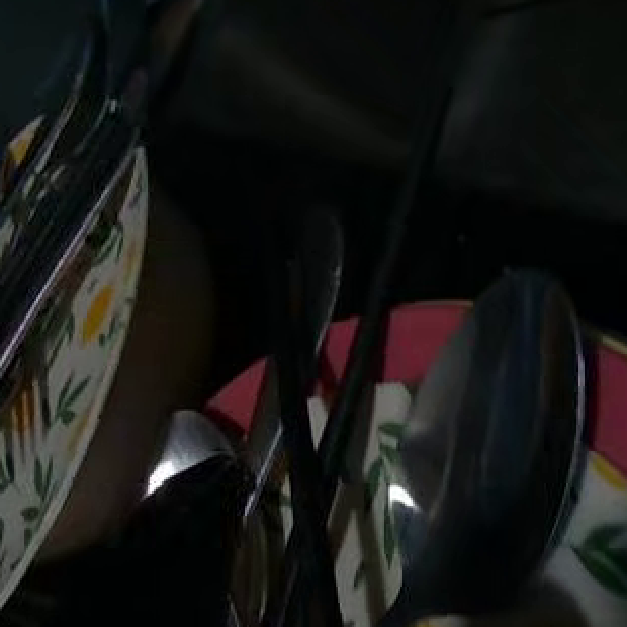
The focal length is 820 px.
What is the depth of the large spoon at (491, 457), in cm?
14.1
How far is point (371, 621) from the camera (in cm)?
15.6
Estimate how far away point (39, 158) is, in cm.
25.3
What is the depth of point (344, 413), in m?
0.174
